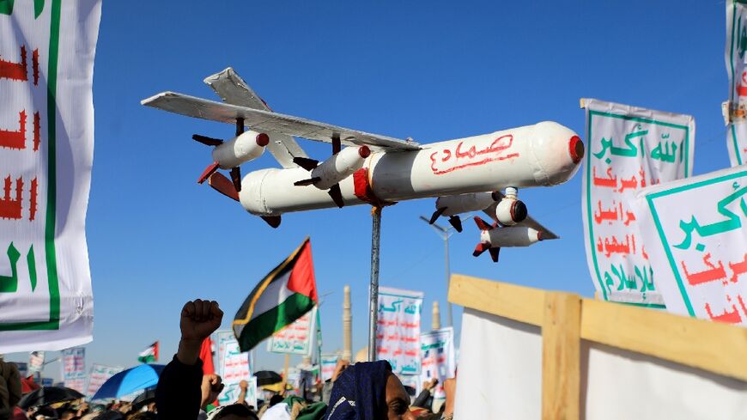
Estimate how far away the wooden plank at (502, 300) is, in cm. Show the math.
Opposite edges: (448, 287), (544, 309)
Physical size ≈ 25.6 cm
Size in the image = √((544 - 448)² + (309 - 287)²) = 98 px
Focal length ≈ 790 px
Distance = focal length · physical size / size in the image = 790 · 25.6 / 98 = 206.4 cm
